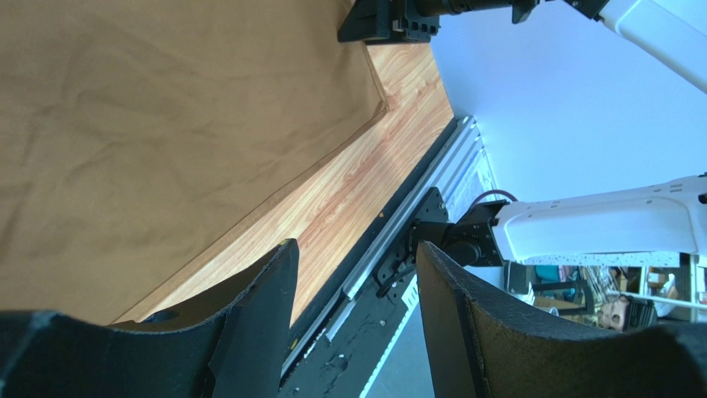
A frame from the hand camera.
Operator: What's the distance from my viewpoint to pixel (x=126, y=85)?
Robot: 10.8 inches.
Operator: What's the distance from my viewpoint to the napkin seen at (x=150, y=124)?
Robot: 11.3 inches.
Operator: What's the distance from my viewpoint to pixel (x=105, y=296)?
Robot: 10.4 inches.
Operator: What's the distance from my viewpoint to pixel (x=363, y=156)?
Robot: 18.7 inches.
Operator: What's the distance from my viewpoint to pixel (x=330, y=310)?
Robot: 17.3 inches.
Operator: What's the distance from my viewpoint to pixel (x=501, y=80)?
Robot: 25.3 inches.
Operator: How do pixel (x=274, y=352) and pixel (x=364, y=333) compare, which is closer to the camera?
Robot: Pixel (x=274, y=352).
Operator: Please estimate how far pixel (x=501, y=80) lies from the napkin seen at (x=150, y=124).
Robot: 22.6 inches.
